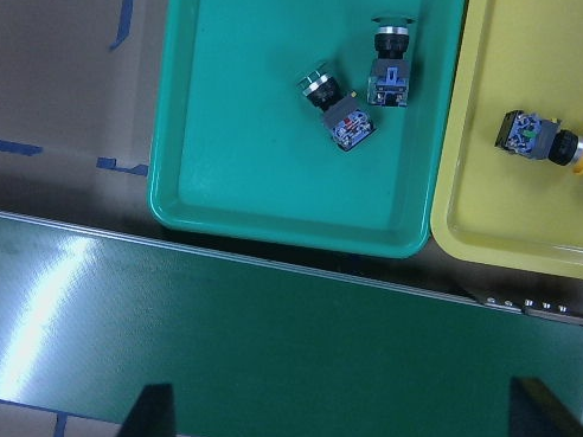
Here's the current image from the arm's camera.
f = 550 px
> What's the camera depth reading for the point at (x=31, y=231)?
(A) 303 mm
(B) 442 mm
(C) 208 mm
B
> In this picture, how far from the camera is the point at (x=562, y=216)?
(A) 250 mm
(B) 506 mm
B
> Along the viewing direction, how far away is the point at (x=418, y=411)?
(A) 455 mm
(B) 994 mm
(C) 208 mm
A
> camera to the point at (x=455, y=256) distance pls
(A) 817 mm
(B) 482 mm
B
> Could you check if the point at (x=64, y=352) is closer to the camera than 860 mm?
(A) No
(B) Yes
B
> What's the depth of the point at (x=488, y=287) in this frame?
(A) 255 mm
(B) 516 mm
B
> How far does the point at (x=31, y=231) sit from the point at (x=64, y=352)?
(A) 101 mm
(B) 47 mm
A
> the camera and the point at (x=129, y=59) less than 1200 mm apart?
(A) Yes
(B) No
A
